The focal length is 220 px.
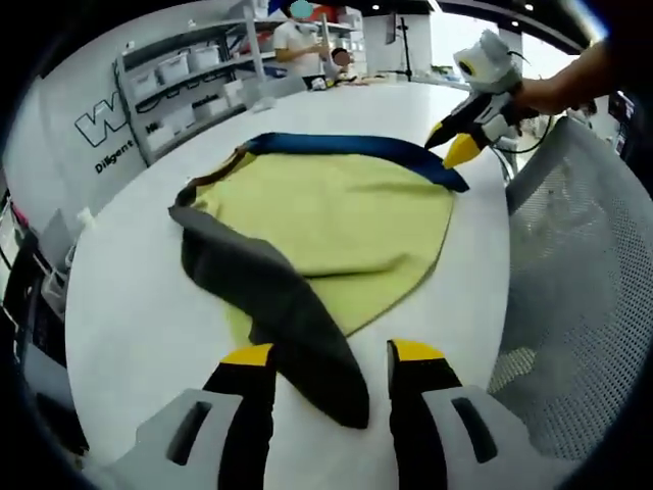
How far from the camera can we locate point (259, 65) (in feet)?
5.71

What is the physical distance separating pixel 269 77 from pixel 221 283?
355.2 cm

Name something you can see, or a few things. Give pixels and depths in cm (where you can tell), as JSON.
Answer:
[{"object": "grey sleeve", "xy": [286, 306], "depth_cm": 15.0}, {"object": "white counter", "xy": [133, 306]}]

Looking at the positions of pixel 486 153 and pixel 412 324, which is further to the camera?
pixel 486 153

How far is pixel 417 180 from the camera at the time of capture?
0.25 meters

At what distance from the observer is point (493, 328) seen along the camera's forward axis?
0.12 metres

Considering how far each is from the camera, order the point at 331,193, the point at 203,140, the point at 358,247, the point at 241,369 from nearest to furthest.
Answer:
the point at 241,369, the point at 358,247, the point at 331,193, the point at 203,140

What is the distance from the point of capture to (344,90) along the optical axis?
40.75 inches

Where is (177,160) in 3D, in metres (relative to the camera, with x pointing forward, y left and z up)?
(0.574, 0.533, 0.288)

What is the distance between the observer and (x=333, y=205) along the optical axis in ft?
0.80

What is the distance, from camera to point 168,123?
146.7 centimetres

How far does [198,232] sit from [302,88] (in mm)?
1615

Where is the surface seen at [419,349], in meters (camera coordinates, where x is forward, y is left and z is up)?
(0.090, -0.044, -0.052)

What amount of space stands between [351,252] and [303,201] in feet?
0.33

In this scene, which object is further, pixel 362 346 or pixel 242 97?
pixel 242 97

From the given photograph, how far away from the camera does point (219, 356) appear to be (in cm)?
14.0

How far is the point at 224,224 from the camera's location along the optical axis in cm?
25.0

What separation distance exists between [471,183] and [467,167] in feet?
0.17
